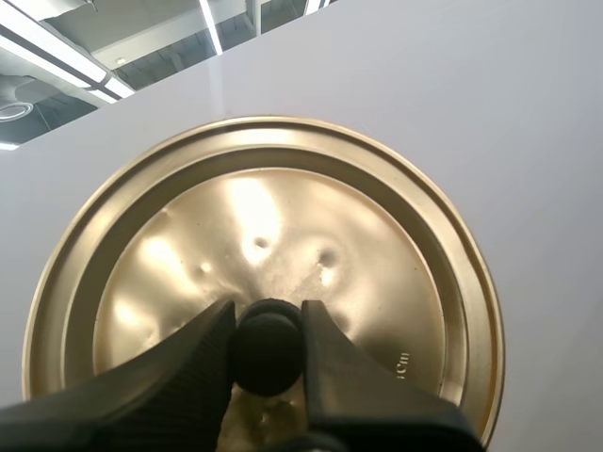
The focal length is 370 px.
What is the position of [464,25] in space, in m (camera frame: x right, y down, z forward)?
(0.163, -0.209, 0.380)

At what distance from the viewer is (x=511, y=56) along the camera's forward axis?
38.4cm

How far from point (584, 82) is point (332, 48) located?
276 mm

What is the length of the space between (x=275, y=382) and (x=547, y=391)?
0.482 metres

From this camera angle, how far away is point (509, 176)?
395 mm

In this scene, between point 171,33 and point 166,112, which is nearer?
point 166,112

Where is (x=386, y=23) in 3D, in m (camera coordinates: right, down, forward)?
(0.081, -0.208, 0.375)

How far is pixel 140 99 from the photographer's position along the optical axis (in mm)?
349

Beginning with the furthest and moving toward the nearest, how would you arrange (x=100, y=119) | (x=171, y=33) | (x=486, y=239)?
(x=171, y=33) > (x=486, y=239) > (x=100, y=119)

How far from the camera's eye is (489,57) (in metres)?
0.382

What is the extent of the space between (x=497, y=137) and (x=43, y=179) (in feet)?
1.481

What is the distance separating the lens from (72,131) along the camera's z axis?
13.36 inches

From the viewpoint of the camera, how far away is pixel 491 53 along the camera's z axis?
38.2 cm

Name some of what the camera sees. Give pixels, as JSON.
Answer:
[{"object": "gold lid", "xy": [263, 217]}]

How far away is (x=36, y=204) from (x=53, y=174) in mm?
31

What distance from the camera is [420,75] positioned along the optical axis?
379 mm

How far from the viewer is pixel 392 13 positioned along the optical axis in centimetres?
37.5

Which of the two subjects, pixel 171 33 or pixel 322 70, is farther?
pixel 171 33
